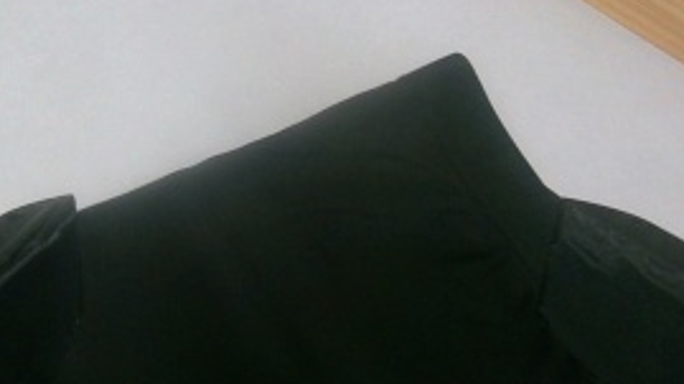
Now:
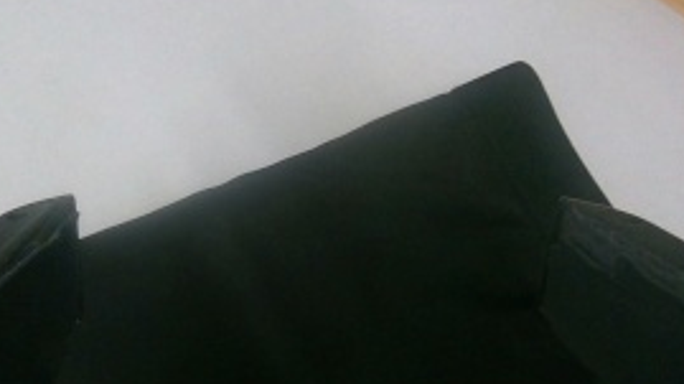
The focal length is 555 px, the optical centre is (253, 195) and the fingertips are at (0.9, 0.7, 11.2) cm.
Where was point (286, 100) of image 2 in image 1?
[252, 91]
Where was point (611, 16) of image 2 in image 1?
[542, 15]
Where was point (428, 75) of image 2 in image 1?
[376, 65]
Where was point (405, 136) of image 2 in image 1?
[357, 117]
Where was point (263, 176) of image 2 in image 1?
[233, 157]
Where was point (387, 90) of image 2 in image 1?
[341, 79]
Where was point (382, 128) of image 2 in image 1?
[338, 112]
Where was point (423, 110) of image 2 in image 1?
[373, 96]
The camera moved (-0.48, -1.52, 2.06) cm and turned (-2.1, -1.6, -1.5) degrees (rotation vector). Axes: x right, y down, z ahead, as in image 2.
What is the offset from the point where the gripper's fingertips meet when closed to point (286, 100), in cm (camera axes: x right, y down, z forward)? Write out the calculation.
In image 1: (252, 91)
Lens distortion: small
With the camera's turn undone = (252, 91) rotated by (2.1, 1.6, 1.5) degrees = (271, 70)
Disparity in y = 70 − 100 = -30 px
Pixels from centre = 70 − 195 = -125 px
Depth = (focal length × move down − pixels from centre × move ahead) / disparity = (555 × (-1.52) − (-125) × 2.06) / (-30) = (-843.6 − (-257.5)) / (-30) = -586.1 / (-30) = 19.5 cm
Right of the camera = (x − centre x) × depth / focal length = (286 − 253) × 19.5 / 555 = 1.2 cm
Down from the camera = (y − centre y) × depth / focal length = (100 − 195) × 19.5 / 555 = -3.3 cm
From the fingertips = (right, down, depth) − fingertips = (1.2, -3.3, 19.5) − (0.9, 0.7, 11.2) = (0.3, -4.0, 8.3) cm
Would closing now pinch that exact spot? no
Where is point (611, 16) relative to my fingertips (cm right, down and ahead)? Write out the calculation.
In image 1: (542, 15)
Lens distortion: small
With the camera's turn undone = (542, 15) rotated by (2.1, 1.6, 1.5) degrees = (571, -3)
Disparity in x = 571 − 611 = -40 px
Pixels from centre = 571 − 253 = 318 px
Depth = (focal length × move right − pixels from centre × move ahead) / disparity = (555 × (-0.48) − 318 × 2.06) / (-40) = (-266.4 − 655.08) / (-40) = -921.48 / (-40) = 23.0 cm
Right of the camera ≈ 15.0 cm
Down from the camera ≈ -7.5 cm
From the fingertips = (right, down, depth) − fingertips = (15.0, -7.5, 23.0) − (0.9, 0.7, 11.2) = (14.1, -8.2, 11.8) cm
Would closing now pinch that exact spot? no
